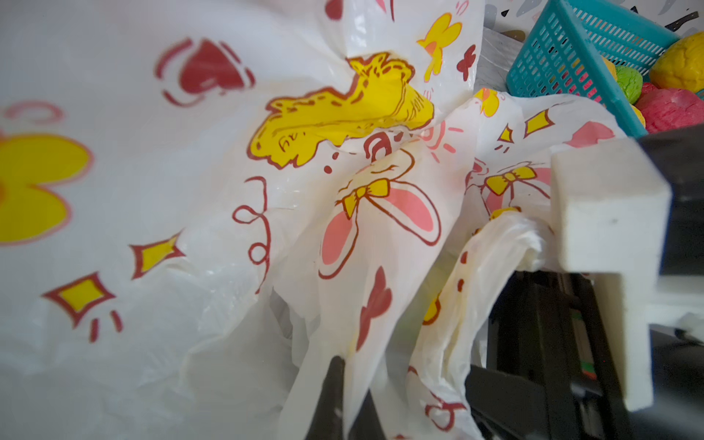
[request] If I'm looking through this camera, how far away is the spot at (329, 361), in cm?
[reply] It's 9.8 centimeters away.
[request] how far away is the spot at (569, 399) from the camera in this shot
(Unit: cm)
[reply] Depth: 9.1 centimeters.
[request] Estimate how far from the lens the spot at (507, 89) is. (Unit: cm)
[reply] Around 37.2 centimeters.
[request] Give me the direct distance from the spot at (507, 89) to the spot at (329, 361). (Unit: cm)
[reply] I'd say 44.3 centimeters.
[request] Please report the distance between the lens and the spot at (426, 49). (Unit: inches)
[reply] 5.6 inches from the camera.
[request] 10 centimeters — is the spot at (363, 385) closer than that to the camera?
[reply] Yes
